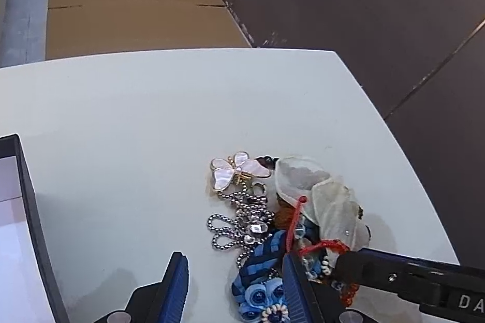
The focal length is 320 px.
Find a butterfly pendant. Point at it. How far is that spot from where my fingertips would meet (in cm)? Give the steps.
Where the fingertips would meet: at (232, 262), depth ≈ 13.1 cm
Butterfly pendant: at (237, 167), depth ≈ 22.1 cm
Ahead = object depth − fingertip depth = 22.1 − 13.1 = 9.0 cm
Right of the fingertips ≈ 0.3 cm
Down from the fingertips ≈ -4.3 cm
Straight-line distance = √(ahead² + right² + down²) = √(9.0² + 0.3² + (-4.3)²) = 10.0 cm
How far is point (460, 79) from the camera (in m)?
0.506
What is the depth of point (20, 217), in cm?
15.3
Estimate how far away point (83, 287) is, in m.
0.153
